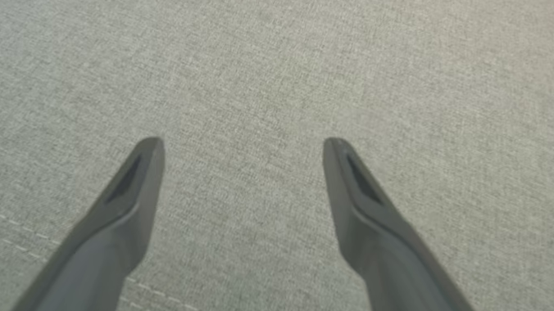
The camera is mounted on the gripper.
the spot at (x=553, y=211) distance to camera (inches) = 7.8
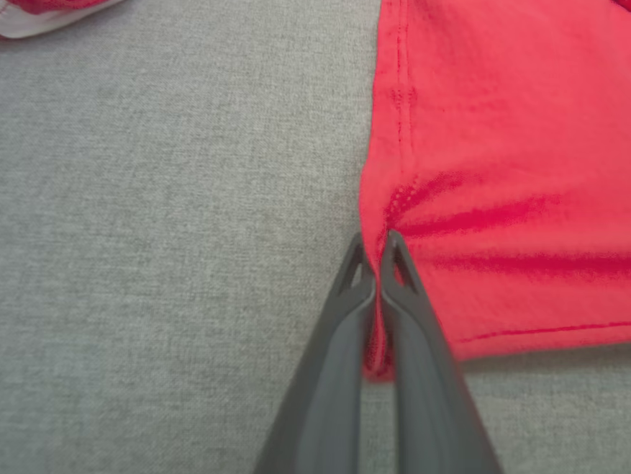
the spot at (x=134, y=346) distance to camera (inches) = 4.5
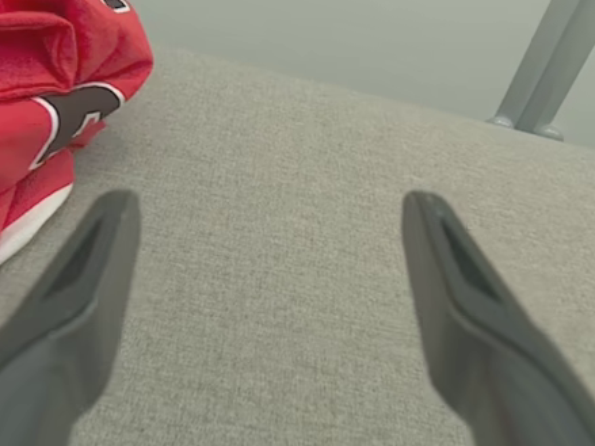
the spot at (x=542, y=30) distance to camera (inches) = 29.1
